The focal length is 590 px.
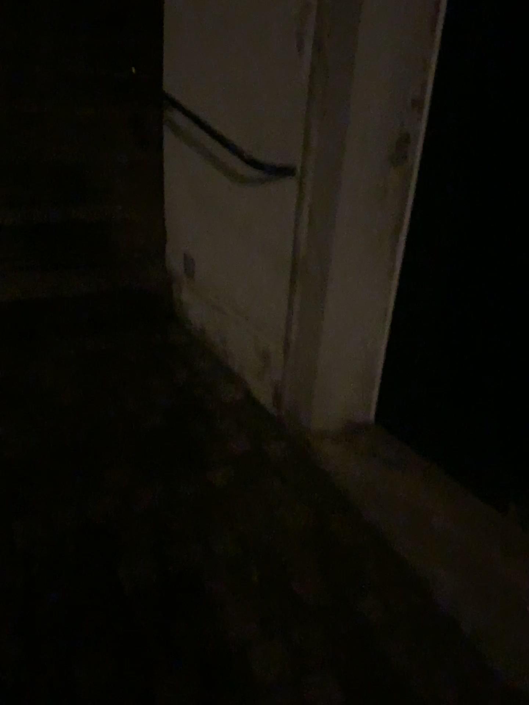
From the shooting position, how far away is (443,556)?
1361mm

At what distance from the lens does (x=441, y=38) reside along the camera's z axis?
1.37 m

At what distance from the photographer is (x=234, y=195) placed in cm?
190

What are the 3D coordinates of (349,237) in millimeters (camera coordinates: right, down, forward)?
(217, -271, 1481)

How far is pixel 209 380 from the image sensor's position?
2.09 meters

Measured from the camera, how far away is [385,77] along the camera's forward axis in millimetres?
1345

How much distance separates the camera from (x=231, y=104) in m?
1.83

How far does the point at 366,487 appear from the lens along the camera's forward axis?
1.58 meters

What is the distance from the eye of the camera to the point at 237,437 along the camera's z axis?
1840 mm

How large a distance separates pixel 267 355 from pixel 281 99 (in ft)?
2.46

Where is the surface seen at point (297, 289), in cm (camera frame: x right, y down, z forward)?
(10, -16, 167)

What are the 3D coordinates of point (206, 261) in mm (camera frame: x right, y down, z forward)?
(-205, -301, 2137)

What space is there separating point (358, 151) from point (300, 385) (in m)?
0.67

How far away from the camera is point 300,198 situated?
5.17 feet
